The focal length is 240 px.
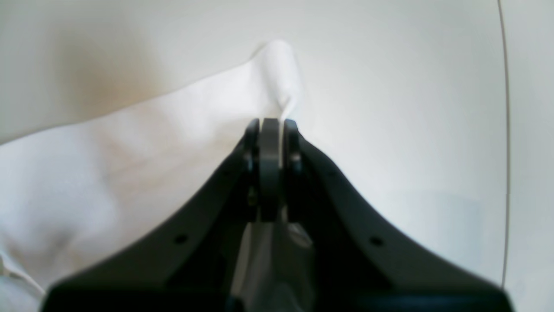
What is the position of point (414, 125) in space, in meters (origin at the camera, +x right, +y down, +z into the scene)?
(0.075, -0.017, 0.128)

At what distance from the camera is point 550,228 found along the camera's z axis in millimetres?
126

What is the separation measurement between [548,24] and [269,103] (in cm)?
16.8

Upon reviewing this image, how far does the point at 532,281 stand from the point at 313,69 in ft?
0.538

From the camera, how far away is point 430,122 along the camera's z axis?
129 millimetres

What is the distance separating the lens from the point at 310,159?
91 mm

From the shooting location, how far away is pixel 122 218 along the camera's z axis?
0.118 metres

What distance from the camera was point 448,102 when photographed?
12.9 centimetres

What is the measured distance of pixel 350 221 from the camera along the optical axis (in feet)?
0.206

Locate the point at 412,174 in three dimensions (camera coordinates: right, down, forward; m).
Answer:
(0.072, 0.010, 0.127)

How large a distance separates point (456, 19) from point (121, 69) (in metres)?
0.189

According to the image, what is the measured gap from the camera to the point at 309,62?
0.130 meters

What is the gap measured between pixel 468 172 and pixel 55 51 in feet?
0.776

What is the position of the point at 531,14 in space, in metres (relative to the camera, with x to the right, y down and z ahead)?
(0.146, -0.082, 0.133)

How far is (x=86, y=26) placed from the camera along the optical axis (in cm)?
13.1

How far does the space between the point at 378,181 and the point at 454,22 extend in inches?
3.95

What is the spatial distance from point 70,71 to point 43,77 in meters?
0.016

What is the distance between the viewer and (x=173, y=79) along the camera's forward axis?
129mm
